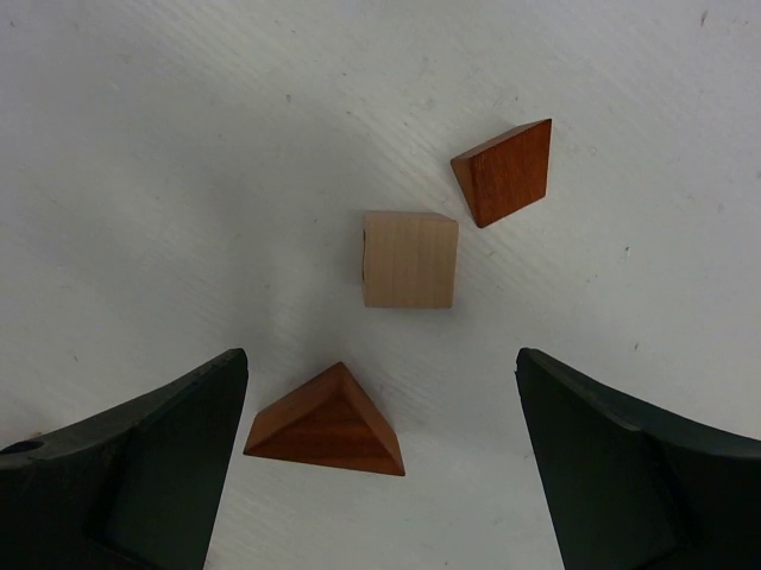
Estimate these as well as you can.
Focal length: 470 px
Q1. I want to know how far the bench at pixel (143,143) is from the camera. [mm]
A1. 162 mm

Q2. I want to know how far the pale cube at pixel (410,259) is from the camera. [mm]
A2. 152 mm

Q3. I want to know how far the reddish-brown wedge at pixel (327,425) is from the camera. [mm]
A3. 164 mm

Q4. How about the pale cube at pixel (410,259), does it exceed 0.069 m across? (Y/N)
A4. N

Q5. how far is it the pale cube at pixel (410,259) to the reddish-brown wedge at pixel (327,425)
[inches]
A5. 2.6 in

